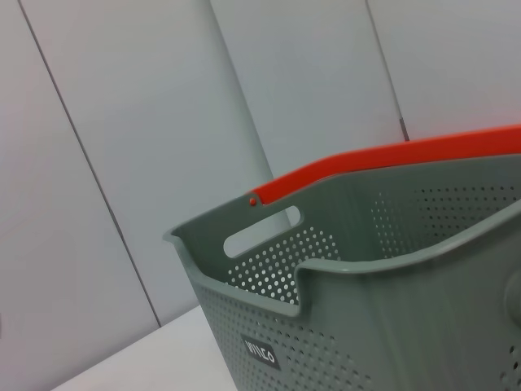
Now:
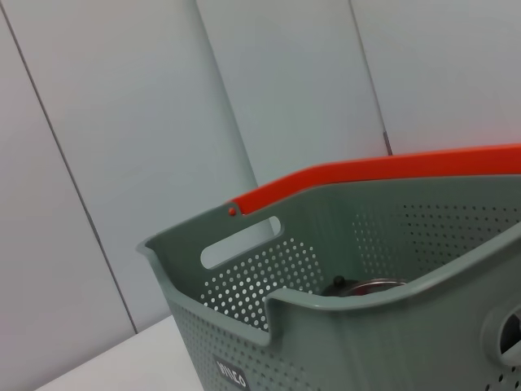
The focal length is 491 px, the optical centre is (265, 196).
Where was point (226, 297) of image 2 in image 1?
[249, 285]
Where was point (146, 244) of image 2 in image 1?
[172, 233]
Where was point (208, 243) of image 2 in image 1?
[231, 233]
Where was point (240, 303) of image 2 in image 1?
[263, 291]
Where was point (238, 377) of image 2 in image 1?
[267, 353]
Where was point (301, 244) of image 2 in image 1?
[321, 233]
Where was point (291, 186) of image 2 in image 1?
[310, 175]
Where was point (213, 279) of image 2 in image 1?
[236, 268]
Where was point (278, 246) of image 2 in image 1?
[298, 235]
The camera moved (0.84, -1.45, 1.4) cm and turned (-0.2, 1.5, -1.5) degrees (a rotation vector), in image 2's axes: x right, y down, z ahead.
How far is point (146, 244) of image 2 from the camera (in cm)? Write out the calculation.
Same point in image 1: (172, 233)
Lens distortion: small
With the camera's turn undone = (172, 233) rotated by (0.2, -1.5, 1.5) degrees = (158, 229)
Shift in y = 229 − 244 = -15 px
Pixels from centre = 229 − 196 = 33 px
Depth = (focal length × move down − pixels from centre × move ahead) ÷ shift = (491 × (-1.45) − 33 × 1.4) ÷ (-15) = (-711.95 − 46.2) ÷ (-15) = -758.15 ÷ (-15) = 50.5 cm
